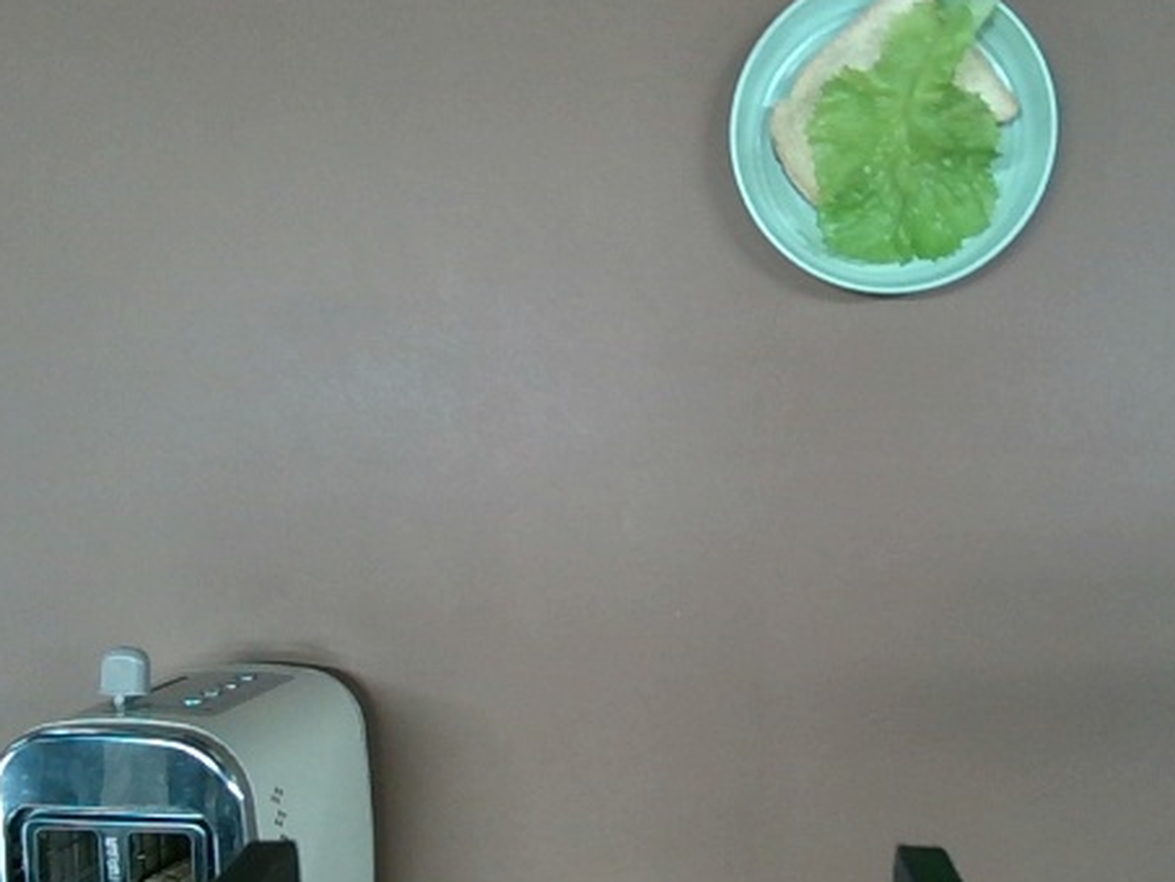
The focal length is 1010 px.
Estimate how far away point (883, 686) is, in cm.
66.0
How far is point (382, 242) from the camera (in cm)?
67.2
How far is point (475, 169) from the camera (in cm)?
66.3
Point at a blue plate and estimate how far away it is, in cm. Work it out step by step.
Location: (802, 29)
Edges: (730, 131), (1056, 131)
Size in the image = 1056 - 730 = 326 px
Physical size: about 20.2 cm
Distance = focal length * physical size / size in the image = 1010 * 20.2 / 326 = 62.6 cm
